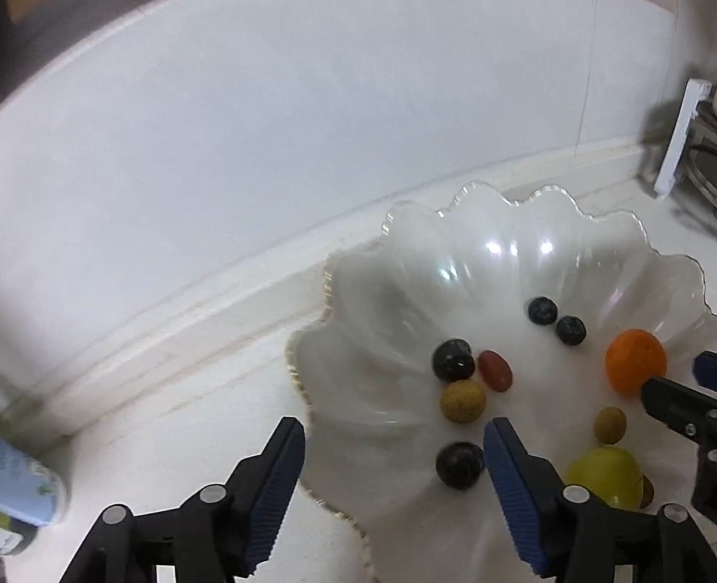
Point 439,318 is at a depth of 24.7cm.
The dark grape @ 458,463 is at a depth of 16.8cm.
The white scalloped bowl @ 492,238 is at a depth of 25.1cm.
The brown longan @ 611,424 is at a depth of 16.3cm.
